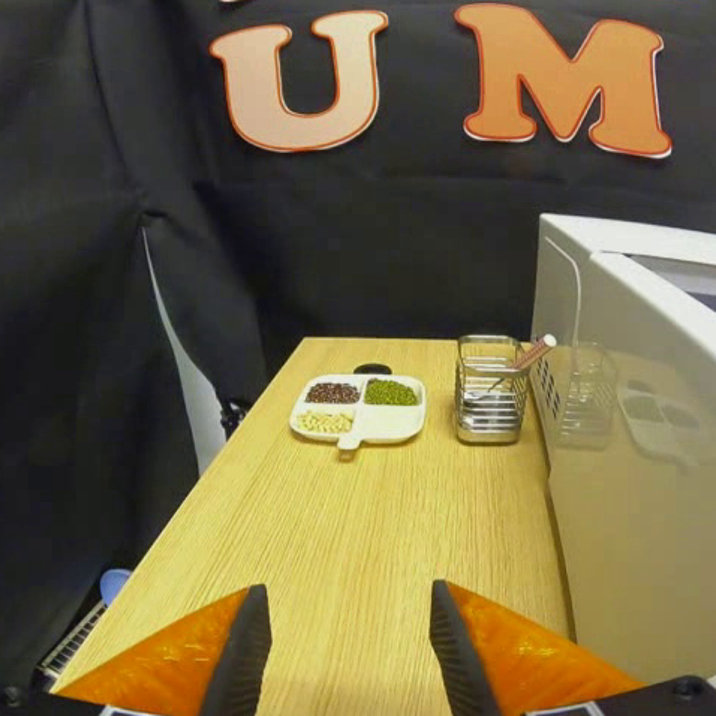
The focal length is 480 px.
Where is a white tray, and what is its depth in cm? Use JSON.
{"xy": [390, 424], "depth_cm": 53.8}
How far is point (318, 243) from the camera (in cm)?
83.7
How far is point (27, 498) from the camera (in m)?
0.64
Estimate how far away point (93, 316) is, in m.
0.74
